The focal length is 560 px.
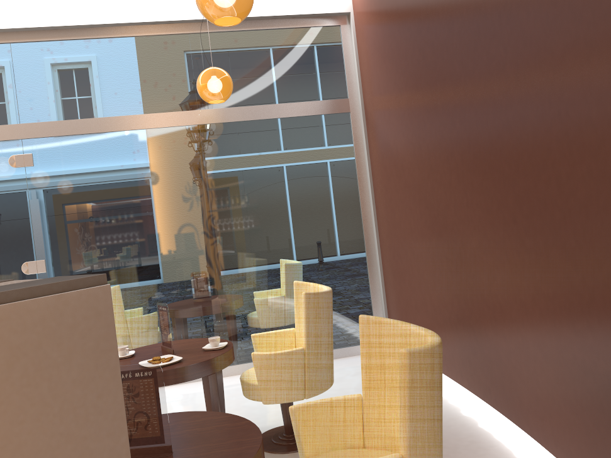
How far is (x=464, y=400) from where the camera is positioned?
413 cm

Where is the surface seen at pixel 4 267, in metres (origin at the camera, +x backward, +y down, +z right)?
(-5.14, 0.36, -2.78)

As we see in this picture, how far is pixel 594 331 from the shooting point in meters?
2.34

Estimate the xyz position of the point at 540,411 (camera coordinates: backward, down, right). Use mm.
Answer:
(-3006, 979, 1257)

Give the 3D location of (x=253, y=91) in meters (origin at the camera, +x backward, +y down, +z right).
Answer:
(-5.57, -1.38, -0.52)

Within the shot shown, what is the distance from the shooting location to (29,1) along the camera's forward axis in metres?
5.10

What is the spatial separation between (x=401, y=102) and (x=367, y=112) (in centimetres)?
93

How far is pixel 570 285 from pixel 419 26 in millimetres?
2419

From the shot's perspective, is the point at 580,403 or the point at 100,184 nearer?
the point at 580,403

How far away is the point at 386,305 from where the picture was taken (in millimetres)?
5736

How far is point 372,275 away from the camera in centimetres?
579

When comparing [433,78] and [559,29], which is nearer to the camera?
[559,29]

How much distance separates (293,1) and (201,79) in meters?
1.70

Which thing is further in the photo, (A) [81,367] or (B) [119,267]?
(B) [119,267]

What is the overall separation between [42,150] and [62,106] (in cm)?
46

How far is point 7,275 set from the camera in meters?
5.14

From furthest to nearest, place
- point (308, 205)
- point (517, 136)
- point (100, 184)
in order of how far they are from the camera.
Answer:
point (308, 205) > point (100, 184) > point (517, 136)

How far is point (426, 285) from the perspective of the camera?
4616 millimetres

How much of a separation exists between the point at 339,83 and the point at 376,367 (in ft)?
12.9

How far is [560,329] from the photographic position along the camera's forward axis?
105 inches

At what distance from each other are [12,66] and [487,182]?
4.39 m

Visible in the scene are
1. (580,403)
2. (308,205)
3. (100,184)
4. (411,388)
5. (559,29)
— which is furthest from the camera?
(308,205)

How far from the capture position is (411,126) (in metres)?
4.53
